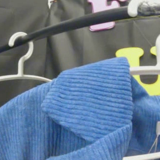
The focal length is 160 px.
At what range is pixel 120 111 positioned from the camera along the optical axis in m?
0.102

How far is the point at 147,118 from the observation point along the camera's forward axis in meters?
0.149

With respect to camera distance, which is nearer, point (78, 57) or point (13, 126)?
point (13, 126)

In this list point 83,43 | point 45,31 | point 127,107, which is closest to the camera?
point 127,107

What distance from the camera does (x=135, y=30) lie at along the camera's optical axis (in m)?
0.896

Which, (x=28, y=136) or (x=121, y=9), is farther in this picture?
(x=121, y=9)

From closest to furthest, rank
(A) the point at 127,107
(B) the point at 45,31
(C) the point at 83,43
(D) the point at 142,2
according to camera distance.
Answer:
1. (A) the point at 127,107
2. (D) the point at 142,2
3. (B) the point at 45,31
4. (C) the point at 83,43

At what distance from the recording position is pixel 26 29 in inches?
42.81

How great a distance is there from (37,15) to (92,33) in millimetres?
523

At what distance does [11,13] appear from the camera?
0.997m

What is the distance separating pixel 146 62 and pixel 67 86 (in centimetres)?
86.1

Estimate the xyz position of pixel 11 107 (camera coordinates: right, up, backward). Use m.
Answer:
(-0.057, -0.026, -0.120)

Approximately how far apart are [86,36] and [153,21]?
47.5 centimetres

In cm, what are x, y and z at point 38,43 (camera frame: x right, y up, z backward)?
(-31.5, 32.0, -113.3)

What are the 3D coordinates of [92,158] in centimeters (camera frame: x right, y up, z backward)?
(0.8, -5.9, -9.3)

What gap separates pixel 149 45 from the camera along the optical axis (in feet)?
2.811

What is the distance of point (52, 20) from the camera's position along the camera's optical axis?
4.030 feet

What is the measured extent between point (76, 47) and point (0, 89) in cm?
61.1

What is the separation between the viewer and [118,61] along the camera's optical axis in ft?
0.414

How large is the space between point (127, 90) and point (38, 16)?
128.9 cm

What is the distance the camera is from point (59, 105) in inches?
4.27

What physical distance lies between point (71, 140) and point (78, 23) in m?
0.175

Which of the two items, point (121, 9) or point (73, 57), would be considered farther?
point (73, 57)
